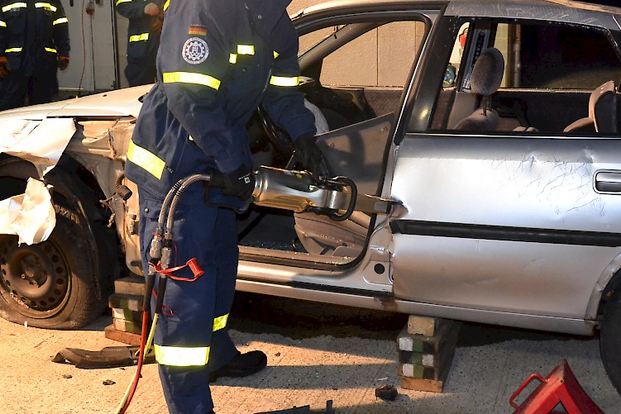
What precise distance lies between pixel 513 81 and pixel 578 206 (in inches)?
380

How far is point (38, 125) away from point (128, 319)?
1006 mm

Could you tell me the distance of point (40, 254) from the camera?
13.7 feet

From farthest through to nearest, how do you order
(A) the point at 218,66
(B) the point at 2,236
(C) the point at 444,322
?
(B) the point at 2,236 → (C) the point at 444,322 → (A) the point at 218,66

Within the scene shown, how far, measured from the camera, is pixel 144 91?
14.4ft

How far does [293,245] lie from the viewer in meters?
4.18

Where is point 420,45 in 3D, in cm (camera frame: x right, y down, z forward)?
(46, -67, 349)

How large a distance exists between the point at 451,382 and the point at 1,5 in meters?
5.69

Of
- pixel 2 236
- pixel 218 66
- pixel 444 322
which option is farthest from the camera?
pixel 2 236

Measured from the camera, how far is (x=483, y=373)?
3.74 metres

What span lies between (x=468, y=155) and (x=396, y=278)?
569 millimetres

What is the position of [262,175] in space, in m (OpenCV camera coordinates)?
(-0.17, -0.11, 3.10)

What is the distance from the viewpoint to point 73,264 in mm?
4108

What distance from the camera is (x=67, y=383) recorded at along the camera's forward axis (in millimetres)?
3736

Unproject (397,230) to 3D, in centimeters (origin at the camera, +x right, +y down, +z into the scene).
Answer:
(34, 9, 333)

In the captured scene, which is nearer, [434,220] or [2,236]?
[434,220]

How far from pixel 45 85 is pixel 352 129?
5.01m

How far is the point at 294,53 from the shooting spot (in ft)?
11.4

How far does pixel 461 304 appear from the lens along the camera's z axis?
132 inches

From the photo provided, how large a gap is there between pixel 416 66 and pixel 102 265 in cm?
178

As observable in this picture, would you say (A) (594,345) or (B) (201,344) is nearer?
(B) (201,344)

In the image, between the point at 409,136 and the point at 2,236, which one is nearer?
the point at 409,136

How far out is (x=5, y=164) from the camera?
4149 mm
